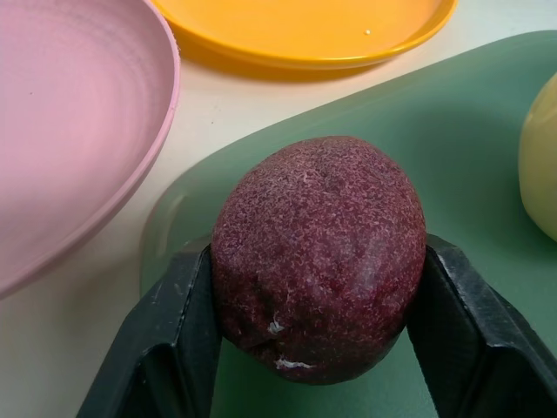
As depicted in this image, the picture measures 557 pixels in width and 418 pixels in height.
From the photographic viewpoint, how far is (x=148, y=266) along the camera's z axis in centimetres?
11.6

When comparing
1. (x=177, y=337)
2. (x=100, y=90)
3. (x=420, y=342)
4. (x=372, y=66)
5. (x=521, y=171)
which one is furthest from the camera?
(x=372, y=66)

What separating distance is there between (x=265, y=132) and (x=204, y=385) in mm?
110

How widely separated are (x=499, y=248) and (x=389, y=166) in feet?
0.25

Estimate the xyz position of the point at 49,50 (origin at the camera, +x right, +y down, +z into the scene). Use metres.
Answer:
(-0.111, -0.078, 0.165)

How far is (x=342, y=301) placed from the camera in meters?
0.07

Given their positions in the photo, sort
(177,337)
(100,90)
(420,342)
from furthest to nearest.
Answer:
(100,90), (420,342), (177,337)

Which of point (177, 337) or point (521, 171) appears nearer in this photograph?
point (177, 337)

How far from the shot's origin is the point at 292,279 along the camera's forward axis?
68mm

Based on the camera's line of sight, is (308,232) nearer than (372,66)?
Yes

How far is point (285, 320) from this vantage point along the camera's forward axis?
68mm

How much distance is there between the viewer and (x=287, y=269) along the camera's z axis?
0.07 meters

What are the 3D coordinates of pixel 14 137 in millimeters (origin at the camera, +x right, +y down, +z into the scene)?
(-108, -30, 139)

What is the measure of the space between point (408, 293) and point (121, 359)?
0.189 feet

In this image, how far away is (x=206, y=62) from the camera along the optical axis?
7.00 inches

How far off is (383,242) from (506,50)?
20.3 centimetres

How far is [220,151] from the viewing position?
14.7cm

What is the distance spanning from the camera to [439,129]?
163mm

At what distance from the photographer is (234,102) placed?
0.17 meters

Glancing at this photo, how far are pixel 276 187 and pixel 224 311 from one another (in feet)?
0.10

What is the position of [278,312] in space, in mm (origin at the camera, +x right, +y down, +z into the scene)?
(0, 20, 69)

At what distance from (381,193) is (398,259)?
1.5cm

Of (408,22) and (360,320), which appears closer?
(360,320)
